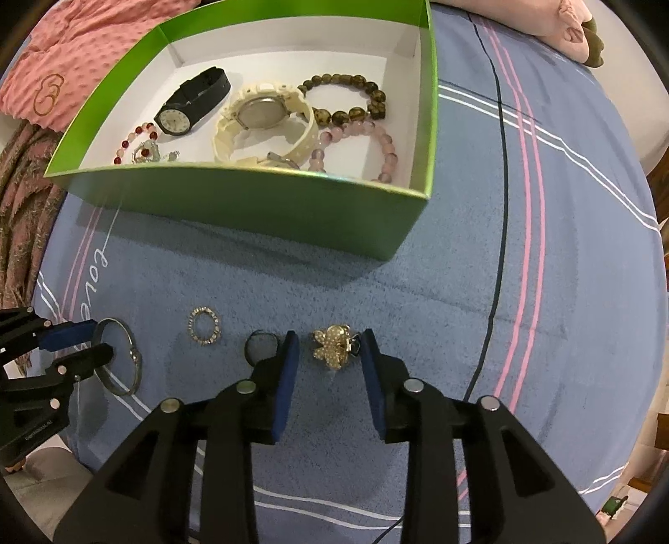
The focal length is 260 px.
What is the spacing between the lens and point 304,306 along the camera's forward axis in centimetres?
13.6

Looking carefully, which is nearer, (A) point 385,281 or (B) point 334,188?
(B) point 334,188

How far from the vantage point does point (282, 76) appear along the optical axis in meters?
0.171

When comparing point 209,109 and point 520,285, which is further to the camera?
point 209,109

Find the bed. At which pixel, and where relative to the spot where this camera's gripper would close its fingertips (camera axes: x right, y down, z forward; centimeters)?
[544, 318], offset (13.7, -0.7, -0.7)

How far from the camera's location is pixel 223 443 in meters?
0.052

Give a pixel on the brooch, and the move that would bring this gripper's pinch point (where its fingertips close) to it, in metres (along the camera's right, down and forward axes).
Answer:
(333,346), offset (0.001, 0.000, -0.005)

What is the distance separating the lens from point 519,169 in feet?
0.467

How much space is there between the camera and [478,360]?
0.123 m

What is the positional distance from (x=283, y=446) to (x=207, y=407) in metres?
0.076

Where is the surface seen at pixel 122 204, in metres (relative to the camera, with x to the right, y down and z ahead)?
(-0.159, -0.052, 0.145)

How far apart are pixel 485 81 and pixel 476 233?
17.1 cm

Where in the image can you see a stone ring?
(204, 325)

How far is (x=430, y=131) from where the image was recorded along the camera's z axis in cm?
7.1

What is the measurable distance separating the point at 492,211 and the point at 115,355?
28.9 centimetres

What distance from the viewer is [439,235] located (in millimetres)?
138

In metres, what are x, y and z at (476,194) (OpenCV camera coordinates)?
(0.093, -0.051, 0.141)

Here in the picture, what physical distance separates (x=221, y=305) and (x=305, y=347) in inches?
2.15

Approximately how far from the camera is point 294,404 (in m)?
0.127

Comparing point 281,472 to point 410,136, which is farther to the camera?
point 410,136
